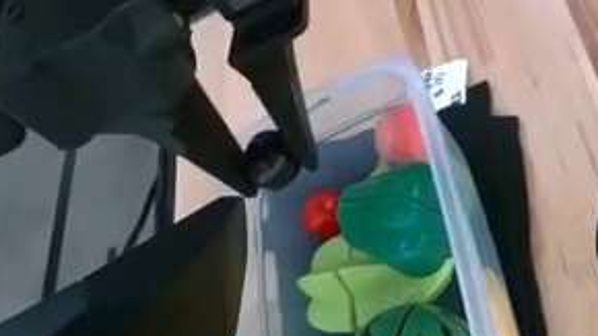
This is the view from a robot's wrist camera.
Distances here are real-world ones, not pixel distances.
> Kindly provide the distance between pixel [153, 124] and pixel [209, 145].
2.5 cm.
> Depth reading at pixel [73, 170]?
236.4 cm.
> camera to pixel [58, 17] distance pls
19.6 cm.
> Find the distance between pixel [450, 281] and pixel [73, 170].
223.2 cm.
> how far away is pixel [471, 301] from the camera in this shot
23.2 cm.
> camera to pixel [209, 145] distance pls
24.4 cm.
